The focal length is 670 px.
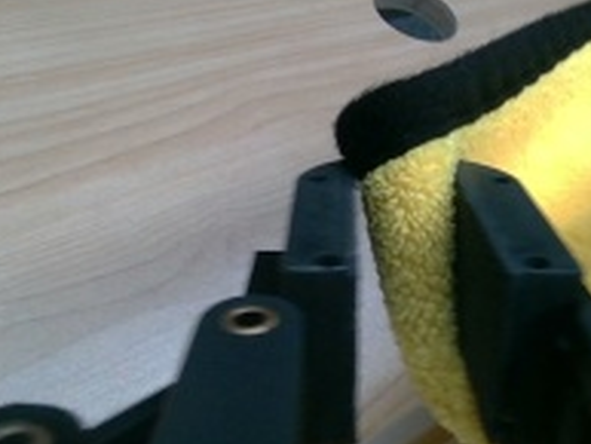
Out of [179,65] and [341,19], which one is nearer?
[179,65]

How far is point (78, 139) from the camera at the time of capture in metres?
0.248

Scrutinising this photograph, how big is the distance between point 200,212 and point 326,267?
0.551 feet

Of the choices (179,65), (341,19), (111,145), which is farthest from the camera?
(341,19)

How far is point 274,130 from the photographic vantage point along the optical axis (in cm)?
27.7

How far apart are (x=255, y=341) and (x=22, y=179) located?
0.188 metres

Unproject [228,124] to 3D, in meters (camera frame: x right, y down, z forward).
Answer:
(-0.027, -0.040, 0.271)

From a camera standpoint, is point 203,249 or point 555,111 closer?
point 555,111

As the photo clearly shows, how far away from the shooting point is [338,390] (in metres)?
0.081

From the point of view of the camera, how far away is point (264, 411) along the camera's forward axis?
0.195 feet

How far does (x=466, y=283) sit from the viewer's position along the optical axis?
0.089 metres

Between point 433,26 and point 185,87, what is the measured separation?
152 millimetres

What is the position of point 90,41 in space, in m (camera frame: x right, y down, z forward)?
(-0.085, -0.076, 0.279)

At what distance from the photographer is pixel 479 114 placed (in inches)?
4.64

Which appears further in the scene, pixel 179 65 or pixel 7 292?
pixel 179 65

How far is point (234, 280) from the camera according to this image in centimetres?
23.0

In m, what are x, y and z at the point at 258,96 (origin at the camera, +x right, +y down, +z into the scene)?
(-0.016, -0.054, 0.286)

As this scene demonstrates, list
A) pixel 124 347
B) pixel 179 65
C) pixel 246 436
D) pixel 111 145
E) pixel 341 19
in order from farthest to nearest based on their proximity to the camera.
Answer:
pixel 341 19 > pixel 179 65 > pixel 111 145 > pixel 124 347 > pixel 246 436

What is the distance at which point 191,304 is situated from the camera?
0.221m

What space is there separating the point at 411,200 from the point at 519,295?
2.7 cm

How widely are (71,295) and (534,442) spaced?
16.4 cm

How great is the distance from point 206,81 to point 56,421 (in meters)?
0.233

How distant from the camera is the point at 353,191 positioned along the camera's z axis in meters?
0.101
